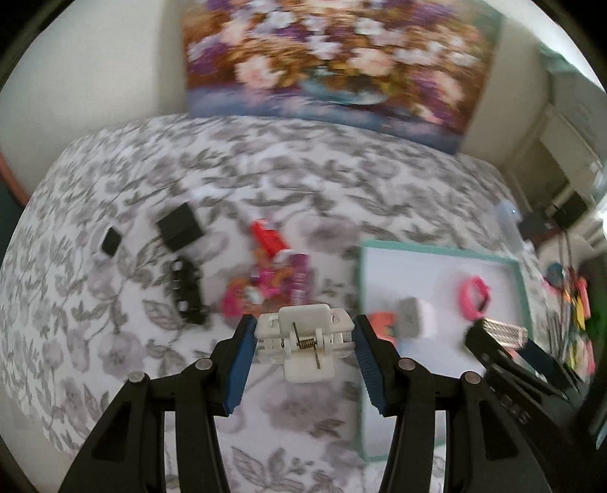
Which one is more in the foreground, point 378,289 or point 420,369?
Point 420,369
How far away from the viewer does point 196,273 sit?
23.9 cm
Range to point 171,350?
20.4 cm
